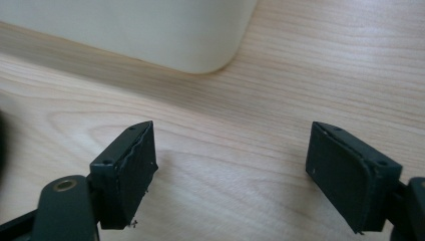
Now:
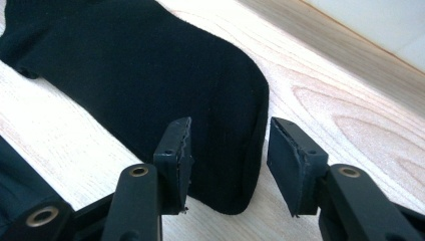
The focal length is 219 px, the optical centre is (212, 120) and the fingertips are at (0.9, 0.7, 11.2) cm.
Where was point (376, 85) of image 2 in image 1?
[132, 90]
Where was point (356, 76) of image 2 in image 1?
[113, 87]
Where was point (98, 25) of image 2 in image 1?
out of view
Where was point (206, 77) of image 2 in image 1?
out of view
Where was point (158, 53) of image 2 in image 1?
out of view
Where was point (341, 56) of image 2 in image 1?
[99, 74]
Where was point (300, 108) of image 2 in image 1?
[54, 132]
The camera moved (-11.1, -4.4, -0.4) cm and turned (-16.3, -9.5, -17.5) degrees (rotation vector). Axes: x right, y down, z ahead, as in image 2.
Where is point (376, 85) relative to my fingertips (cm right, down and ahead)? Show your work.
In image 1: (132, 90)
Lens distortion: small
With the camera's turn undone = (132, 90) rotated by (16.3, 9.5, 17.5) degrees = (188, 6)
Shift in x = 188 - 376 = -188 px
Pixels from centre = 188 - 212 = -24 px
Depth = (focal length * move right - pixels from centre * move ahead) / shift = (219 * (-11.1) - (-24) * (-0.4)) / (-188) = (-2430.9 - 9.6) / (-188) = -2440.5 / (-188) = 13.0 cm
Right of the camera: about 9.9 cm
Down from the camera: about -2.1 cm
From the fingertips = (right, down, depth) - fingertips = (9.9, -2.1, 13.0) - (0.9, 0.7, 11.2) = (9.0, -2.8, 1.8) cm
Is that point where the fingertips would close? no
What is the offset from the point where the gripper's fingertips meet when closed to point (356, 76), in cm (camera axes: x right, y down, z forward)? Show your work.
In image 1: (113, 87)
Lens distortion: small
With the camera's turn undone = (113, 87) rotated by (16.3, 9.5, 17.5) degrees = (170, -2)
Shift in x = 170 - 356 = -186 px
Pixels from centre = 170 - 212 = -42 px
Depth = (focal length * move right - pixels from centre * move ahead) / shift = (219 * (-11.1) - (-42) * (-0.4)) / (-186) = (-2430.9 - 16.8) / (-186) = -2447.7 / (-186) = 13.2 cm
Right of the camera = (x - centre x) * depth / focal length = (356 - 212) * 13.2 / 219 = 8.7 cm
Down from the camera = (y - centre y) * depth / focal length = (76 - 120) * 13.2 / 219 = -2.7 cm
From the fingertips = (right, down, depth) - fingertips = (8.7, -2.7, 13.2) - (0.9, 0.7, 11.2) = (7.8, -3.4, 2.0) cm
Is that point where the fingertips would close? no
